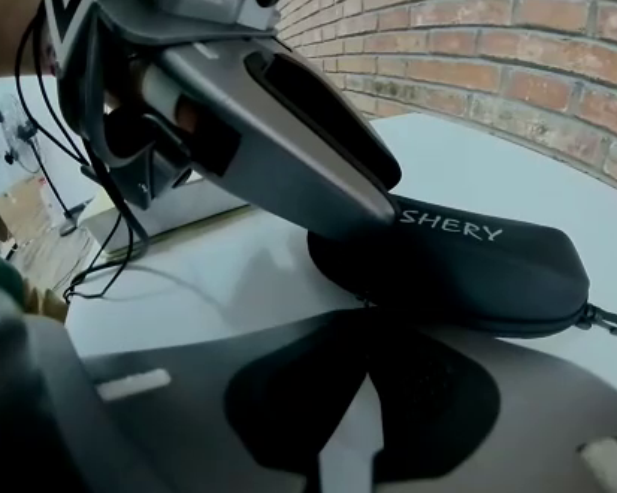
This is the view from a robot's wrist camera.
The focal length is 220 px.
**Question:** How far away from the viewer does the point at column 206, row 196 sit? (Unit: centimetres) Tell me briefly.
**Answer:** Somewhere near 21 centimeters.

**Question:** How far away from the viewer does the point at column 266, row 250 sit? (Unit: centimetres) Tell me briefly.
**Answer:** Somewhere near 18 centimeters.

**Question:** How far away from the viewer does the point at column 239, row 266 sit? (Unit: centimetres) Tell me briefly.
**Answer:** Somewhere near 18 centimeters.

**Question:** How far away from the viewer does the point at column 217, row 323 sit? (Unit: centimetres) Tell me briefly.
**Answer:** Somewhere near 15 centimeters.

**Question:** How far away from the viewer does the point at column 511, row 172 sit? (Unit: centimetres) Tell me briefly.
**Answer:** Somewhere near 19 centimeters.

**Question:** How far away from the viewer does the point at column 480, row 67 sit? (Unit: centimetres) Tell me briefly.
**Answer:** Somewhere near 23 centimeters.

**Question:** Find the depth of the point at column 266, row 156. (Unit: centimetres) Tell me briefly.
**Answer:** Around 6 centimeters.

